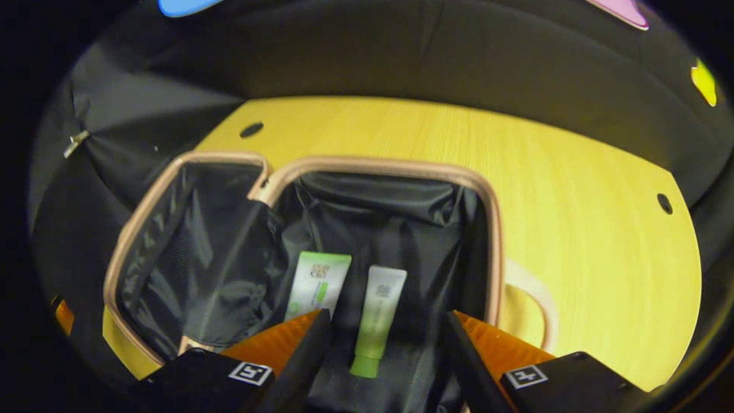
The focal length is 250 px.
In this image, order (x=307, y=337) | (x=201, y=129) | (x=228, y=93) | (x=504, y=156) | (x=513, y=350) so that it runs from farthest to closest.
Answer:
(x=201, y=129) > (x=228, y=93) > (x=504, y=156) > (x=307, y=337) > (x=513, y=350)

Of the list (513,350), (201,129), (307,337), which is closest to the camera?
(513,350)

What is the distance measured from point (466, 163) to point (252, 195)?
0.28 m

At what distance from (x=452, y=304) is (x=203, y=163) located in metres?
0.39

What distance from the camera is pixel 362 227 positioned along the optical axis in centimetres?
27.1

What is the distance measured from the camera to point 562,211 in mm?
249

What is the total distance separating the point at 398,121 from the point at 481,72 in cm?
16.9

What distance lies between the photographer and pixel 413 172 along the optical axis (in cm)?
23.1

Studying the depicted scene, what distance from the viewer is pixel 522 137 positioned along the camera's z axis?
1.101 ft

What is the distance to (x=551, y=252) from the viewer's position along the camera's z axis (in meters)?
0.22

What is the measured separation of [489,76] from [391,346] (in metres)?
0.42

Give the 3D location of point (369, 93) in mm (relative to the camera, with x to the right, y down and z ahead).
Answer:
(2, -240, 415)

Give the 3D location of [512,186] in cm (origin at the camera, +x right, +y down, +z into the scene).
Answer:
(19.2, -3.2, 28.3)

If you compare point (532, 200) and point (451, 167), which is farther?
point (532, 200)

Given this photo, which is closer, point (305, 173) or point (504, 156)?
point (305, 173)

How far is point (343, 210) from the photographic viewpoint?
0.29m

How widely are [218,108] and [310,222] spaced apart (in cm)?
48.8

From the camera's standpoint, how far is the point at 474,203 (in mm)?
221

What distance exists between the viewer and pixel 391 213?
0.27 metres

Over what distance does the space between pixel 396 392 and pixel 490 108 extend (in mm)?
474

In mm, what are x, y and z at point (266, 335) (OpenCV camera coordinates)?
(-54, 75, 103)

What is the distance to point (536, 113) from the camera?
0.32m

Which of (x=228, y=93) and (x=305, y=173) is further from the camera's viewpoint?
(x=228, y=93)
